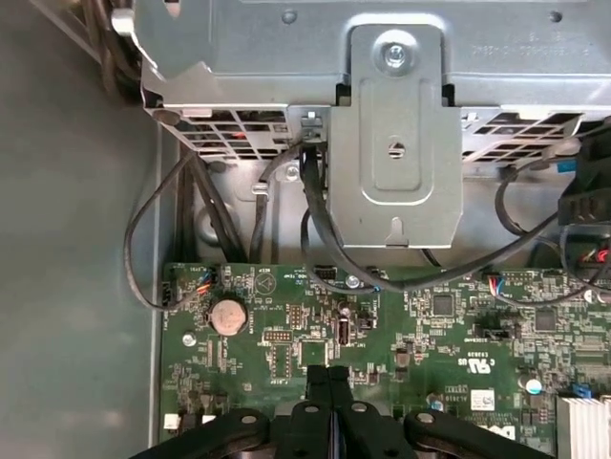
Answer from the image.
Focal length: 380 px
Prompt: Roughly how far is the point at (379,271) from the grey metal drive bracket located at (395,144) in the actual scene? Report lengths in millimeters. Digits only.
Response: 98

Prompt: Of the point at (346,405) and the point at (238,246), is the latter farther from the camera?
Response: yes

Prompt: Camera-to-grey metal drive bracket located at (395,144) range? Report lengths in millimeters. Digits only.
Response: 140

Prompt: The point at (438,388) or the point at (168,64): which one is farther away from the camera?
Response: point at (438,388)

